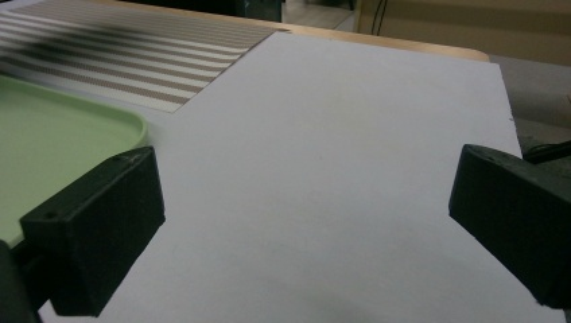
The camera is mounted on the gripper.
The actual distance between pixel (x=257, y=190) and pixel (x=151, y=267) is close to 7.3 cm.
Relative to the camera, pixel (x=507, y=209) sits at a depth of 7.2 cm.
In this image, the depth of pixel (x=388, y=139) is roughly 22.5 cm.
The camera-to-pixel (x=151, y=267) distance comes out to 14.7 cm.
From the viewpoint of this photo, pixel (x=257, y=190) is 18.6 cm away.
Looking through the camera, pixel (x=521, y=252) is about 6.9 cm away.
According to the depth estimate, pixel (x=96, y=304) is 6.1 cm from the camera.
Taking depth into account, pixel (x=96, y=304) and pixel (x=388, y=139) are 20.8 cm apart.
